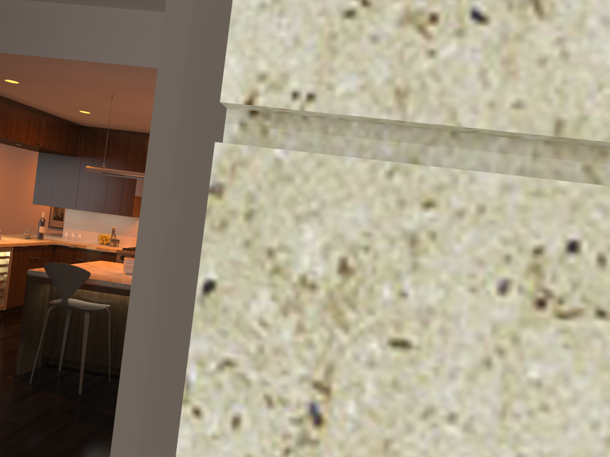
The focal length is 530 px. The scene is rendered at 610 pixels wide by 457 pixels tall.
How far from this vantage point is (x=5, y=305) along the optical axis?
6.41 m

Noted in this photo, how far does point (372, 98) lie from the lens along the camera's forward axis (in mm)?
243

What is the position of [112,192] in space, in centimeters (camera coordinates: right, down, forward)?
(-275, -52, 756)

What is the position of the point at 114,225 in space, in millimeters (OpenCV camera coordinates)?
(-2836, -40, 7872)

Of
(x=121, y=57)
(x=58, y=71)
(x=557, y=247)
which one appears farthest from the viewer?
(x=58, y=71)

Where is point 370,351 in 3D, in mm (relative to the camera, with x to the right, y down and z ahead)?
(30, 57, 243)

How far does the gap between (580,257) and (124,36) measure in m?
4.15

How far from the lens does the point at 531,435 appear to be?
234 millimetres

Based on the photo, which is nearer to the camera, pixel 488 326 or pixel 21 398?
pixel 488 326

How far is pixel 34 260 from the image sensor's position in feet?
22.6

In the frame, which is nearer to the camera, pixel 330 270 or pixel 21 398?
pixel 330 270

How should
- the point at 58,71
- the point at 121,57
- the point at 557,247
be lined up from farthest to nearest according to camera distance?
the point at 58,71 → the point at 121,57 → the point at 557,247

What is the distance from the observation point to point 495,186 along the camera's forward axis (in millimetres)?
236

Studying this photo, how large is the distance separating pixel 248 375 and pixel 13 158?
43.9 feet

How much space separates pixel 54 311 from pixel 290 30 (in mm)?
5171

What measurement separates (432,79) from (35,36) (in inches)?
175

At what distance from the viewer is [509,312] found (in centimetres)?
24

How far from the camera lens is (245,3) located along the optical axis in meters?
0.25

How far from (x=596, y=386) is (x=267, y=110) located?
0.64 ft

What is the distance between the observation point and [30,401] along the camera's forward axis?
4.01 metres

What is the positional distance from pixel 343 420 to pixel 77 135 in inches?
319

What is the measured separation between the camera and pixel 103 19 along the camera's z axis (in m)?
3.88

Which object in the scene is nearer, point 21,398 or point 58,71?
point 21,398
